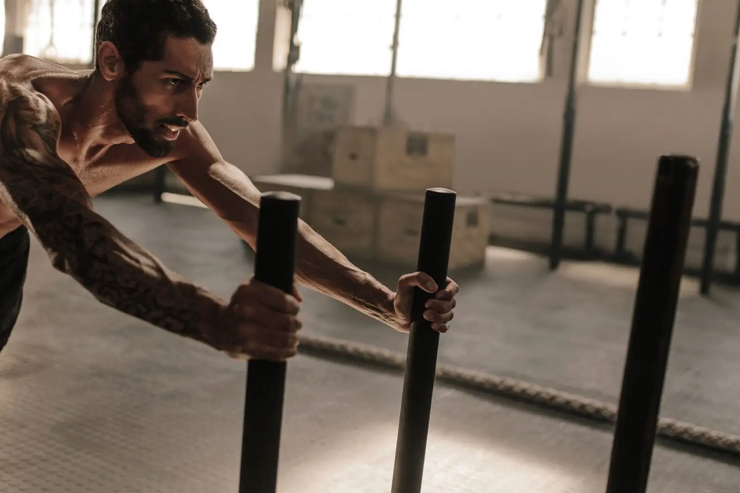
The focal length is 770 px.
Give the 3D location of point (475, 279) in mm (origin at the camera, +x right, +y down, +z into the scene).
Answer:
(747, 235, 5523)

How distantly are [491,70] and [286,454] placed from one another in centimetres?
622

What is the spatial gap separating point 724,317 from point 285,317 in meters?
4.56

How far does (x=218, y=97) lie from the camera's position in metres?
9.73

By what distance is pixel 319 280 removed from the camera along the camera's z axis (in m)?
1.48

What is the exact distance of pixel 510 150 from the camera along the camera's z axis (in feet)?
25.2

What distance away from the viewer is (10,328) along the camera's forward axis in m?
1.85

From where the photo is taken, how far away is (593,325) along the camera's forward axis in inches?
171

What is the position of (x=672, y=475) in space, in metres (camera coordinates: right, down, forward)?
(0.91, 0.69, 2.38)

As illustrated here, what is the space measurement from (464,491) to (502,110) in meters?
6.02

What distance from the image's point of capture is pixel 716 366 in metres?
3.65

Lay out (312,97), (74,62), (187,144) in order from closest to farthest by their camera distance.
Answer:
1. (187,144)
2. (312,97)
3. (74,62)

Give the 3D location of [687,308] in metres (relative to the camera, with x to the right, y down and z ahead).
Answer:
(2.01, 0.40, 5.01)

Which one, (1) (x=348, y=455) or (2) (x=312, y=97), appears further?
(2) (x=312, y=97)

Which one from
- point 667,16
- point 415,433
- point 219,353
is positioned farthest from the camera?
point 667,16

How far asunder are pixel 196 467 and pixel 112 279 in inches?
51.8

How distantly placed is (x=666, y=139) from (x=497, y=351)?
416 centimetres

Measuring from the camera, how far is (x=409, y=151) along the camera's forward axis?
19.2ft

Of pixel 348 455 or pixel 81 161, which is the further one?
pixel 348 455

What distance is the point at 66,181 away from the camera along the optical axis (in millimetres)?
1047

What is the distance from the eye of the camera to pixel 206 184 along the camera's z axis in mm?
1621

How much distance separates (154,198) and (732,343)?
6141 millimetres

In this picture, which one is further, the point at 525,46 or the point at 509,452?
the point at 525,46
